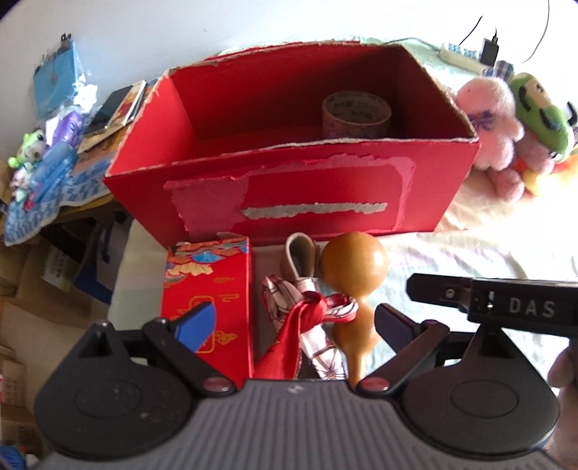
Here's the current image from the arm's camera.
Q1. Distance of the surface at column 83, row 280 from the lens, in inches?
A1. 28.2 inches

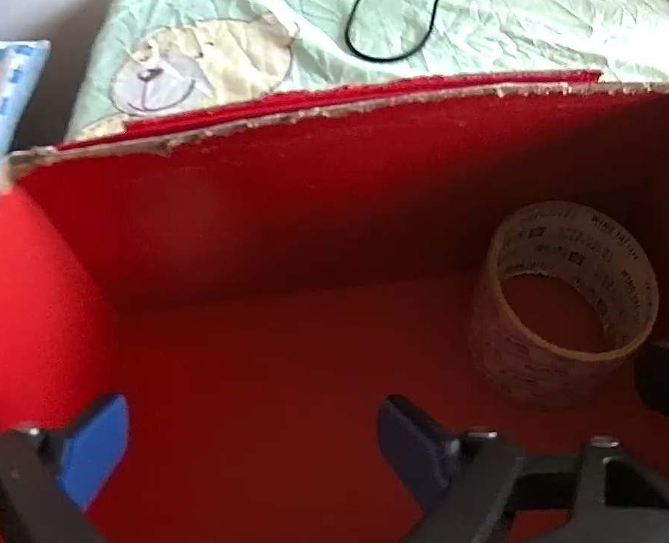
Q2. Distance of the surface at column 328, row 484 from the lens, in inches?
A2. 9.5 inches

